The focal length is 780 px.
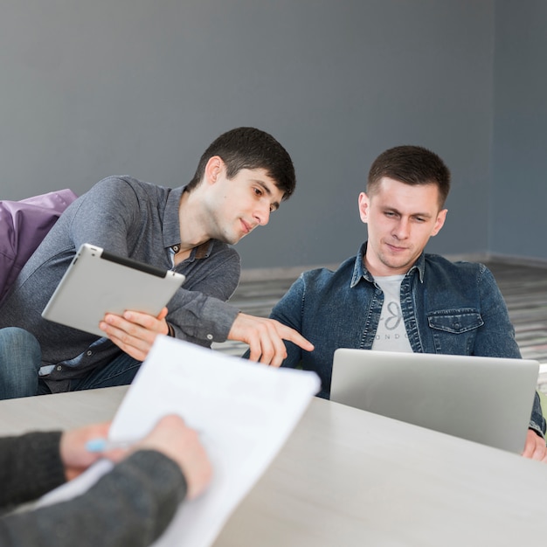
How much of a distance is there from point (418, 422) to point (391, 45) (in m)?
6.04

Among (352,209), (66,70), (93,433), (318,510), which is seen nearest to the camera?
(93,433)

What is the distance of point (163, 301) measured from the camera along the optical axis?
1224 millimetres

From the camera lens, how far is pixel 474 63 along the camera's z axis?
730 centimetres

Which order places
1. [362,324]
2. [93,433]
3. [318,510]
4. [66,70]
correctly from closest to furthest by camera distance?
[93,433]
[318,510]
[362,324]
[66,70]

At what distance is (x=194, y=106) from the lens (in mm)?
6000

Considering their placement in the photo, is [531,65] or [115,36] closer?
[115,36]

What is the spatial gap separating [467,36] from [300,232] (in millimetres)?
2519

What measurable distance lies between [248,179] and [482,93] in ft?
20.0

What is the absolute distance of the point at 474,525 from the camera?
778 millimetres

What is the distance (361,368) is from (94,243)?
25.2 inches

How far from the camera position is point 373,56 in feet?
22.0

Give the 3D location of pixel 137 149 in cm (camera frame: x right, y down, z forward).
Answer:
(-102, -93, 584)

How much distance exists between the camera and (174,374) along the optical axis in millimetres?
670

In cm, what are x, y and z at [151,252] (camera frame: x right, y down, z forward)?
(-29, -5, 182)

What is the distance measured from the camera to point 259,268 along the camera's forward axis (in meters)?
6.49

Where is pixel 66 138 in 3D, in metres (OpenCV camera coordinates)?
(-1.47, -0.96, 5.54)

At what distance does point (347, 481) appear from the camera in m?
0.88

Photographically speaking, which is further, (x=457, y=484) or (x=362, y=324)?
(x=362, y=324)

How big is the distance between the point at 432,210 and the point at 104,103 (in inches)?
166

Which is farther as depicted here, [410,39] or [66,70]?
[410,39]

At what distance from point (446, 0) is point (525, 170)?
171cm

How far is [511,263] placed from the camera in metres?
7.44
